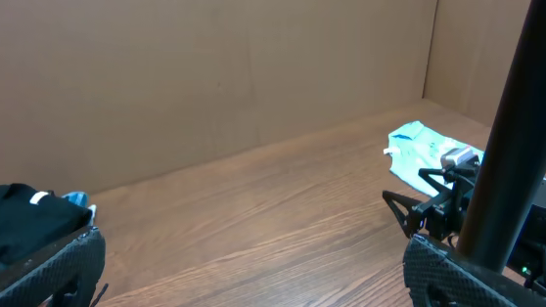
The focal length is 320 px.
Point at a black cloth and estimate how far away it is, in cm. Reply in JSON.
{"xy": [6, 227], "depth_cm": 65.4}
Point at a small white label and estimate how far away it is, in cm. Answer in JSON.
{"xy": [41, 194], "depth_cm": 73.4}
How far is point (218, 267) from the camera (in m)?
0.664
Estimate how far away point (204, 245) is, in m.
0.717
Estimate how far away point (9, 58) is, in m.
0.701
